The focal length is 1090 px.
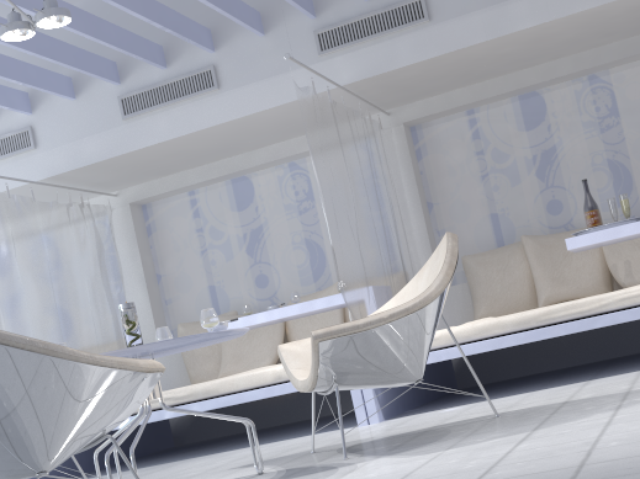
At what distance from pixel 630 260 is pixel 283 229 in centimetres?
255

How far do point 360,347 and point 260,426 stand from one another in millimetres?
4236

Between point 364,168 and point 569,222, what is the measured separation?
1.63 meters

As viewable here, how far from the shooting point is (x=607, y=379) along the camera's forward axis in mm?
5122

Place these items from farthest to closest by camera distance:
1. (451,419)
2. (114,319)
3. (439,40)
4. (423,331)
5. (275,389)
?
(114,319), (439,40), (275,389), (451,419), (423,331)

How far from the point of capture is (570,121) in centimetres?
752

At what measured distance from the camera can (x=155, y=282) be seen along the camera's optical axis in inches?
332

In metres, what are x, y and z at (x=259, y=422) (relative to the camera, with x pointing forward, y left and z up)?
(7.93, 0.44, -1.35)

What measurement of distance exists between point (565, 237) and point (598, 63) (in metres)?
1.15

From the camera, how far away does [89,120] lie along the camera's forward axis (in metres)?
7.34

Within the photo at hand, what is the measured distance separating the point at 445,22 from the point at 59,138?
270cm

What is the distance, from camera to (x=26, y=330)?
6763 mm

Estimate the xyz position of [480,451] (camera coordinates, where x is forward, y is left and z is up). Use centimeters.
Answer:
(315, -47, -62)

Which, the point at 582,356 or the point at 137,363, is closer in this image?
the point at 137,363

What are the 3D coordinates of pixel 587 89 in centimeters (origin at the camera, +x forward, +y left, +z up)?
(749, -179, 100)

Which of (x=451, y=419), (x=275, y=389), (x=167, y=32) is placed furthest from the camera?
(x=167, y=32)

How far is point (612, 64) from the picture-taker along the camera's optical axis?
24.1ft

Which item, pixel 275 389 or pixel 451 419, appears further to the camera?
pixel 275 389

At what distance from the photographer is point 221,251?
327 inches

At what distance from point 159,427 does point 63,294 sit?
4.28 ft

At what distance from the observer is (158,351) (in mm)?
3847

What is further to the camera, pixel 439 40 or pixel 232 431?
pixel 232 431

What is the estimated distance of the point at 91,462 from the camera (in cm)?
700
